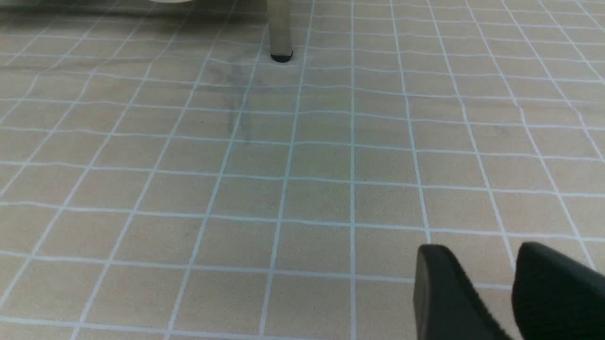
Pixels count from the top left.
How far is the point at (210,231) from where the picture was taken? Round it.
27 cm.
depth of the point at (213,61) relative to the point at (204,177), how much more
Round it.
12 cm.
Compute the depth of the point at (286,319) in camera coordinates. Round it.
23 cm.
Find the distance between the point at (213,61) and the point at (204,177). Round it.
16 cm.
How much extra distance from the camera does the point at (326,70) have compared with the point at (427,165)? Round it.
10 cm.
